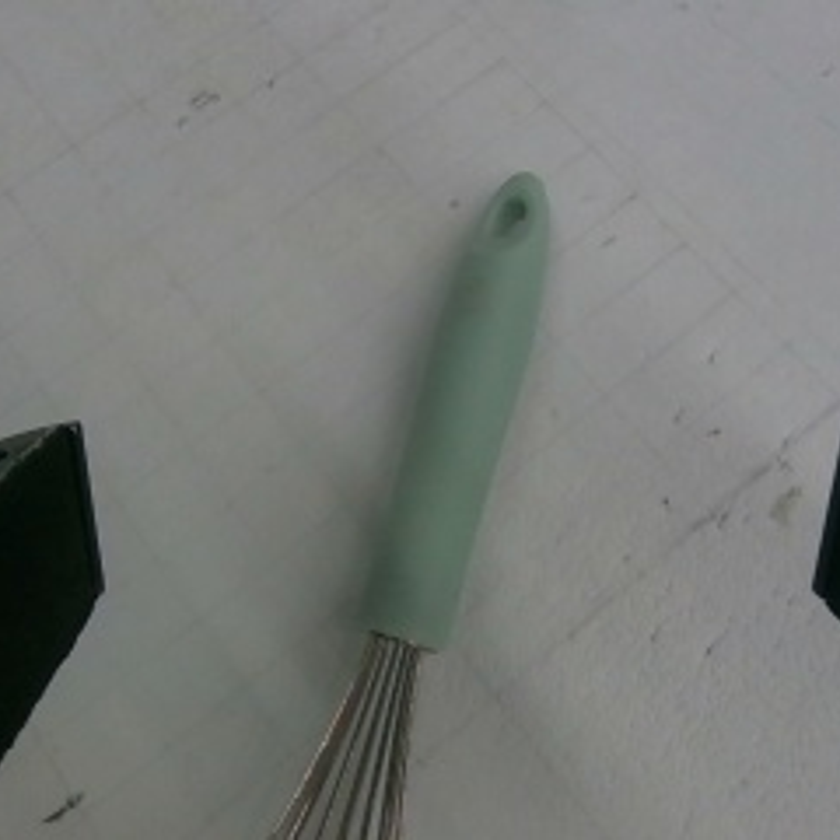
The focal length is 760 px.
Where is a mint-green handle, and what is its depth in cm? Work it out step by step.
Position in the image: (484, 334)
Edges: (422, 396), (506, 420)
Apparent size = sqrt((506 - 422)**2 + (420 - 396)**2) = 87 px
Physical size ~ 2.1 cm
Distance = focal length * physical size / apparent size = 760 * 2.1 / 87 = 18.3 cm
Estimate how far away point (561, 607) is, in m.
0.19
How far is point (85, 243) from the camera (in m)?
0.22
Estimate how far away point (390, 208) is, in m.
0.22
